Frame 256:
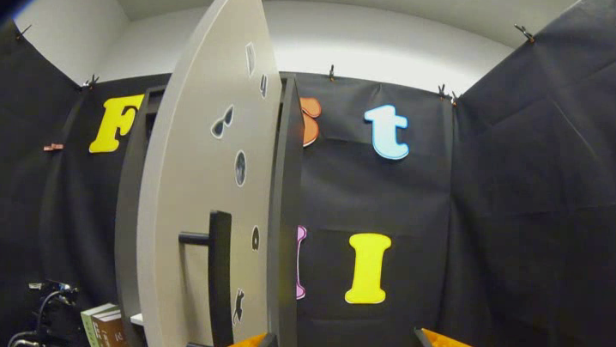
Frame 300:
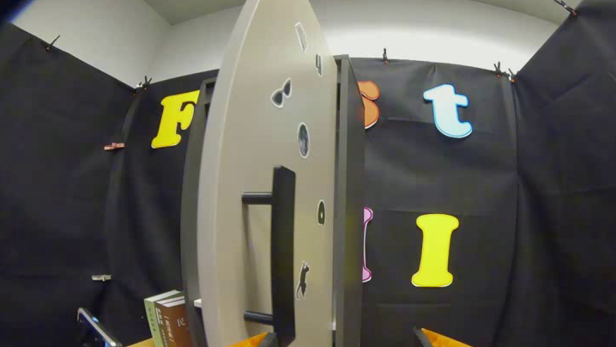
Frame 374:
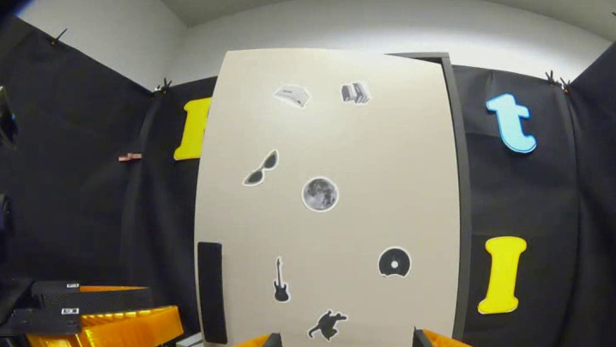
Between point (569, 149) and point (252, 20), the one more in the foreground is point (569, 149).
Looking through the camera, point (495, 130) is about 827 millimetres away.
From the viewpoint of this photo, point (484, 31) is 1096 millimetres away.
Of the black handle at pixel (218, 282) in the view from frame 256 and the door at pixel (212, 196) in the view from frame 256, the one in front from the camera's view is the black handle.
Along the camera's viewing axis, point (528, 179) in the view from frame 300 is 810 millimetres out.
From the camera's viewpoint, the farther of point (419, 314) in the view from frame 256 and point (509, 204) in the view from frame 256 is point (419, 314) in the view from frame 256.
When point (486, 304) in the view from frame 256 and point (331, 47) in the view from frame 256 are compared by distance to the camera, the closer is point (486, 304) in the view from frame 256.
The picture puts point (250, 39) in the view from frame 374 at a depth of 1517 millimetres.
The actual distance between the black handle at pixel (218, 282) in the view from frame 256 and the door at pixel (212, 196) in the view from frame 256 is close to 105 millimetres.
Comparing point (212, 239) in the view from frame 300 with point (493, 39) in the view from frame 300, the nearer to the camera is point (212, 239) in the view from frame 300.
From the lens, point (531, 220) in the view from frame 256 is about 606 millimetres away.
